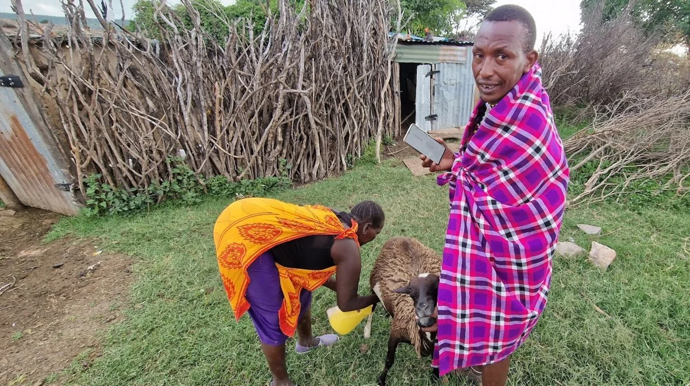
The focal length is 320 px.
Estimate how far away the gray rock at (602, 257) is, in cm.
310.2
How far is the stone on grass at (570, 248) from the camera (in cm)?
325.2
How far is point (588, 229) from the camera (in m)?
3.666
